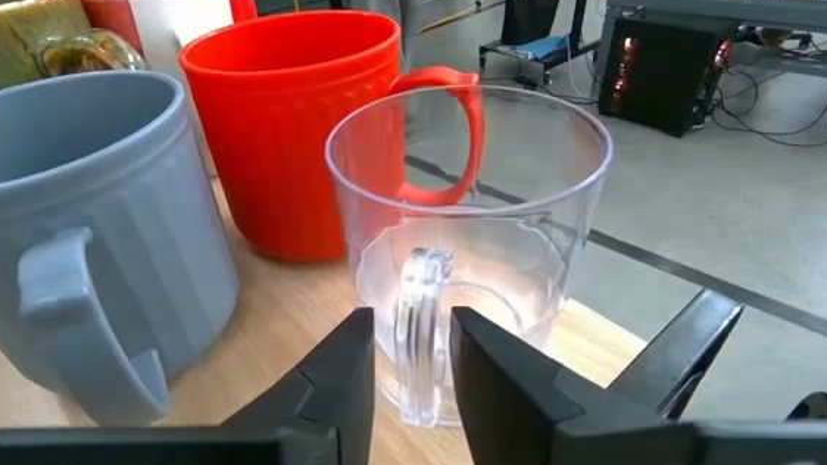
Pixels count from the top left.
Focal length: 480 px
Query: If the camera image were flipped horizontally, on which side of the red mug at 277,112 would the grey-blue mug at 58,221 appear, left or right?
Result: right
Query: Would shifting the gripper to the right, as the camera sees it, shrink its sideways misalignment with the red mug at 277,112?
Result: no
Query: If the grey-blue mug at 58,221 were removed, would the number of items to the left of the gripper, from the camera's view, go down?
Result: yes
